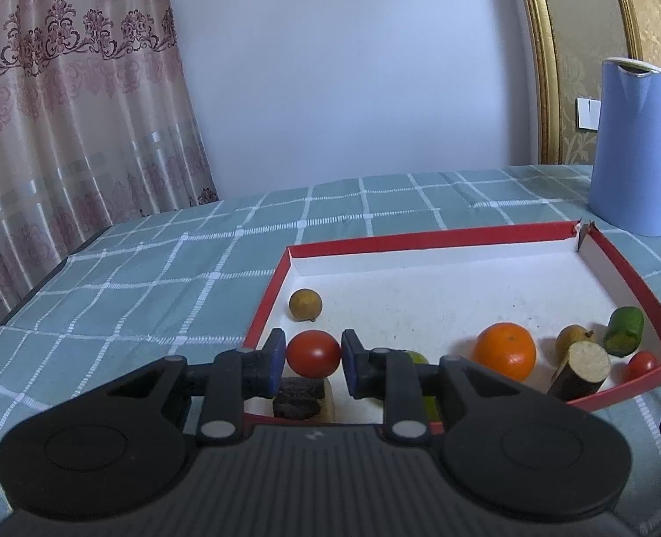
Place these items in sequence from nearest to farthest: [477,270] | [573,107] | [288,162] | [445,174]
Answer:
1. [477,270]
2. [445,174]
3. [573,107]
4. [288,162]

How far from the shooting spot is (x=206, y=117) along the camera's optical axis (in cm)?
110.2

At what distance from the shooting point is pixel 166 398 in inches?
2.73

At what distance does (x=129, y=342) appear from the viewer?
27.1cm

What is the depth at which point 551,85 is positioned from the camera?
63.1 centimetres

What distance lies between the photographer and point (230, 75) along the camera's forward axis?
0.987m

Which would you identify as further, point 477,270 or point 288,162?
point 288,162

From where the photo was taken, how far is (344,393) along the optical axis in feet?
0.661

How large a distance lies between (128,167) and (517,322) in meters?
1.141

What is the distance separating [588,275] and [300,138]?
3.284 feet

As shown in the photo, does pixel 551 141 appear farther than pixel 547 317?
Yes

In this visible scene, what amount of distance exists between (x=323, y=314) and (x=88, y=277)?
0.396 m

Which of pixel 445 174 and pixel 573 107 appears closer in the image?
pixel 445 174

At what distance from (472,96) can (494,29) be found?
9.42 inches

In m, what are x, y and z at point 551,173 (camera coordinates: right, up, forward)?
(0.424, 0.174, 0.499)

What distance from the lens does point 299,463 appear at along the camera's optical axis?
0.172 feet

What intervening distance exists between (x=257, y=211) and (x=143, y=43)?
3.195ft

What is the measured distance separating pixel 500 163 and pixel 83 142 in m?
1.286

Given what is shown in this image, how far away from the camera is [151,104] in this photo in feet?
3.156

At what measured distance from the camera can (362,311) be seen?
0.879 feet

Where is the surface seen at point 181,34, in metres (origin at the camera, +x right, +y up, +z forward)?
(-0.564, 0.901, 0.921)

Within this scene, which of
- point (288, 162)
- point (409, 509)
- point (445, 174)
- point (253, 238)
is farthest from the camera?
point (288, 162)

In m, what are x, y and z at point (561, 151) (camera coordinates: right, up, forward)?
(0.675, 0.328, 0.726)
